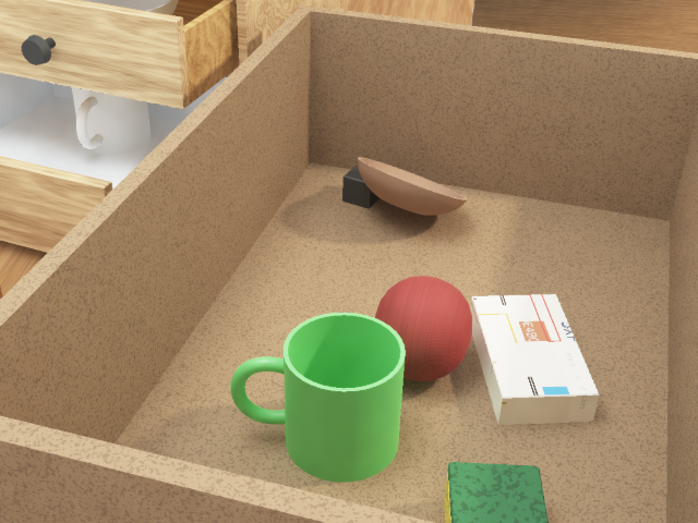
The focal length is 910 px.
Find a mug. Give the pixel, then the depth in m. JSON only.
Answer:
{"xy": [329, 415], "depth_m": 0.582}

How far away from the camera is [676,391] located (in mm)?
653

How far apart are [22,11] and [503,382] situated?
0.561 metres

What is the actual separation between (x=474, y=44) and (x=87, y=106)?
38.8 cm

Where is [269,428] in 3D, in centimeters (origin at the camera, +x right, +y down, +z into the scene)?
(-5.7, 12.0, 65.6)

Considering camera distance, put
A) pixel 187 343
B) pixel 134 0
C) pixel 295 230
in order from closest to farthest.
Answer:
pixel 187 343 < pixel 295 230 < pixel 134 0

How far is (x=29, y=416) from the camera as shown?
1.725 feet

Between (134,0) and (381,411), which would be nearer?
(381,411)

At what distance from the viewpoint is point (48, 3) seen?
838 millimetres

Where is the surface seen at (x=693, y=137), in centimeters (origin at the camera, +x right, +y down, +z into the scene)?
(31.4, -11.3, 83.6)

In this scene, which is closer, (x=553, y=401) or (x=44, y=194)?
(x=553, y=401)

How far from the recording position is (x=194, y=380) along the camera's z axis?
27.40 inches

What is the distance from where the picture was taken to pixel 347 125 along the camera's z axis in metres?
0.947

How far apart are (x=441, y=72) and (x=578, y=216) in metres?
0.196

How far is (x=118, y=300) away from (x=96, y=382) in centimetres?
5.6

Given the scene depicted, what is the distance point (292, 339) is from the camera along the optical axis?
0.615 meters

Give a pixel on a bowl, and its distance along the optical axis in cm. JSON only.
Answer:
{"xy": [407, 191], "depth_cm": 81.8}

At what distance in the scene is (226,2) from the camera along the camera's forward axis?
0.885 meters

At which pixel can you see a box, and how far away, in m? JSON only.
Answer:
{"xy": [531, 361], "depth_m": 0.680}

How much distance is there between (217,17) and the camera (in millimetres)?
870
